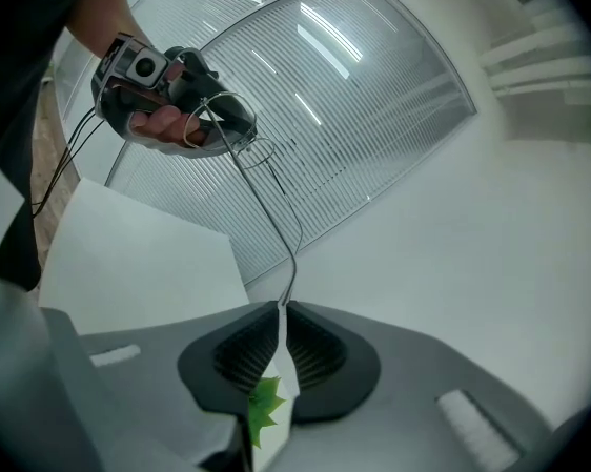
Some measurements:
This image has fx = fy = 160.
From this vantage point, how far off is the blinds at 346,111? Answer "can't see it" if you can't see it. 53.9 cm
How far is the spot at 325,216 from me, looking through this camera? 70.9 cm
